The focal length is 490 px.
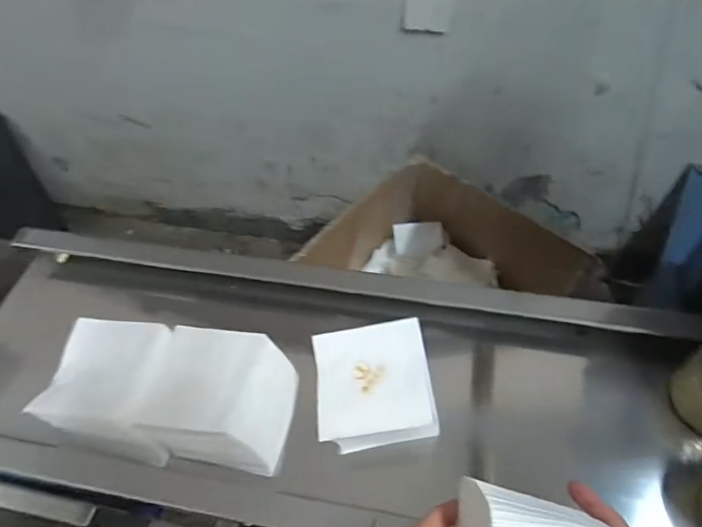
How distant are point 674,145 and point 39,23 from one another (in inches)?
68.57

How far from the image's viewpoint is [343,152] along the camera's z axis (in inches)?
59.97

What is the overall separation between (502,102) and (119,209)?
5.041ft

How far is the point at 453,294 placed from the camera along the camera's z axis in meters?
0.676

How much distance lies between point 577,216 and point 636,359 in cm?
94.3

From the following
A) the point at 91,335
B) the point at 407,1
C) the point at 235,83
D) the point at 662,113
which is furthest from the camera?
the point at 235,83

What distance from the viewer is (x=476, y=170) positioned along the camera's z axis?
4.984 feet

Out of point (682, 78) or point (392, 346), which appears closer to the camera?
point (392, 346)

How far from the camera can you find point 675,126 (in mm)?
1162

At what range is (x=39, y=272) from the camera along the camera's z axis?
2.578 feet

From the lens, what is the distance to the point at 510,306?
0.647 metres

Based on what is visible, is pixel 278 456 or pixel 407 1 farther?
pixel 407 1

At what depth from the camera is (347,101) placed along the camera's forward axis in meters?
1.439

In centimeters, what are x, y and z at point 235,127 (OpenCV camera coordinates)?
(-37.3, -44.5, 163.1)

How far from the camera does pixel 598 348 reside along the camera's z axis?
1.954ft

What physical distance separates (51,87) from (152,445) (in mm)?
1456

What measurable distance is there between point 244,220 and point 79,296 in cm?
103.9

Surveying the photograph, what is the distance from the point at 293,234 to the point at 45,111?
0.881m

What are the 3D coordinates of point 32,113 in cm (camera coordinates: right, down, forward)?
(-102.9, -48.7, 167.1)

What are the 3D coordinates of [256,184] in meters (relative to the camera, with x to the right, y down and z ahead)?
(-0.325, -0.277, 1.732)

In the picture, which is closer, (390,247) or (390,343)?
(390,343)

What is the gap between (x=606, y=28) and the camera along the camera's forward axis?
102.9 cm

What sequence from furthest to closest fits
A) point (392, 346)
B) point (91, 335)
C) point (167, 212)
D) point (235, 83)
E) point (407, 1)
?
1. point (167, 212)
2. point (235, 83)
3. point (407, 1)
4. point (91, 335)
5. point (392, 346)
